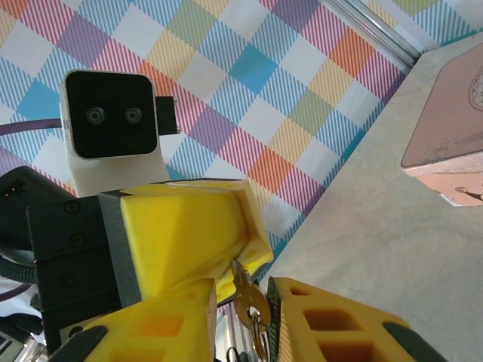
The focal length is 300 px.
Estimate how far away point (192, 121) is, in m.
0.711
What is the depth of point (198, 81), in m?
0.700
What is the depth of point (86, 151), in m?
0.140
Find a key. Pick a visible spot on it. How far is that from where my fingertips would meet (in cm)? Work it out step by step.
Where the fingertips would meet: pixel (242, 293), depth ~ 9.3 cm
Key: pixel (249, 297), depth ~ 8.4 cm
Forward = object depth - fingertip depth = 8.4 - 9.3 = -0.9 cm
Right of the fingertips ~ 0.2 cm
Down from the fingertips ~ -0.2 cm
Straight-line distance = sqrt(forward**2 + right**2 + down**2) = sqrt((-0.9)**2 + 0.2**2 + (-0.2)**2) = 0.9 cm
